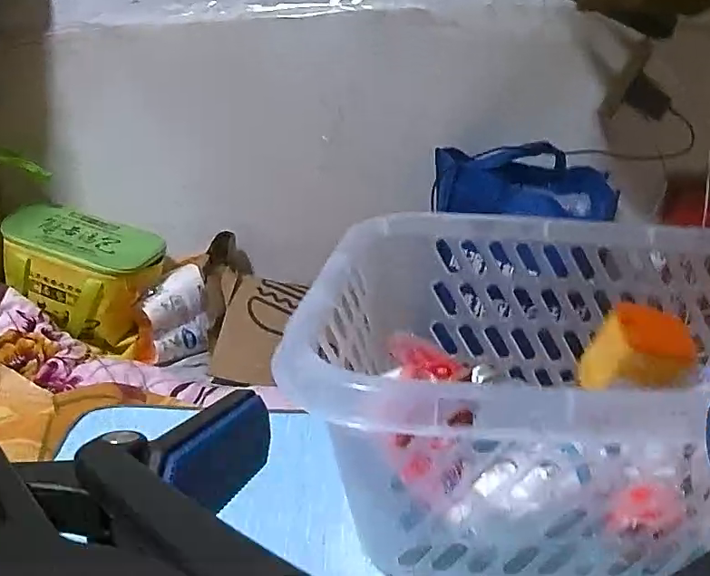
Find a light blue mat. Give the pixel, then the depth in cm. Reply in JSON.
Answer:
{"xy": [306, 497], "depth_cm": 36.3}

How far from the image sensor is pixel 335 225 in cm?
107.2

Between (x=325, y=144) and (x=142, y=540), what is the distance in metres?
0.972

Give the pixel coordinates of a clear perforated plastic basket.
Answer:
(343, 325)

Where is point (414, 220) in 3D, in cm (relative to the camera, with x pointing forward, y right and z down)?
(38.9, 3.4, -3.9)

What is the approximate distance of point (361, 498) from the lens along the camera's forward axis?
28.2 centimetres

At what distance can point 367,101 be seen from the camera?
0.985 metres

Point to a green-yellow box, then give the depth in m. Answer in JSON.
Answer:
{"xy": [80, 271], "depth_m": 0.980}

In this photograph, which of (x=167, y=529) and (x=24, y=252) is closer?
(x=167, y=529)

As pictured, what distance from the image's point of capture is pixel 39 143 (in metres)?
1.079

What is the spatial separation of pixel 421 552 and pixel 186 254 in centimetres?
91.1

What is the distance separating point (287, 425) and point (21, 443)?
0.448 metres

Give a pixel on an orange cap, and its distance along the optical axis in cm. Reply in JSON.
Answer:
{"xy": [640, 340], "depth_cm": 30.3}

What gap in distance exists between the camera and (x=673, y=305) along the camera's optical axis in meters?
0.375

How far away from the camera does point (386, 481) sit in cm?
26.8

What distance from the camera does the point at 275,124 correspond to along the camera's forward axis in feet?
3.336

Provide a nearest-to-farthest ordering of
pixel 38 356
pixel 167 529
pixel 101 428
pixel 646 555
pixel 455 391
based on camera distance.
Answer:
pixel 167 529
pixel 455 391
pixel 646 555
pixel 101 428
pixel 38 356

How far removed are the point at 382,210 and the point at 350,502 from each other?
79.1 centimetres

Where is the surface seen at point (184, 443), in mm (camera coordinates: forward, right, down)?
(113, -30, 27)

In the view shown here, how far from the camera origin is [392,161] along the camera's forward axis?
1.017 metres

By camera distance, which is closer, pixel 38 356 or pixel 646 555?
pixel 646 555
